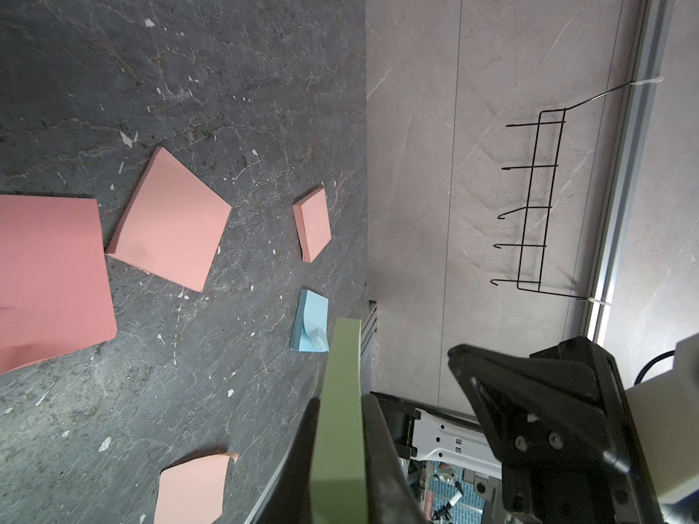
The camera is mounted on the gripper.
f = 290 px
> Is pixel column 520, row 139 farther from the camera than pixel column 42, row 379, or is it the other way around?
The more distant is pixel column 520, row 139.
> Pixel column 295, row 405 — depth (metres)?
It's about 0.416 m away.
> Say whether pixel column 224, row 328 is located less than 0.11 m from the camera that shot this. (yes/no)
No
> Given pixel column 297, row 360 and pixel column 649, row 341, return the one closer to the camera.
Closer: pixel column 297, row 360
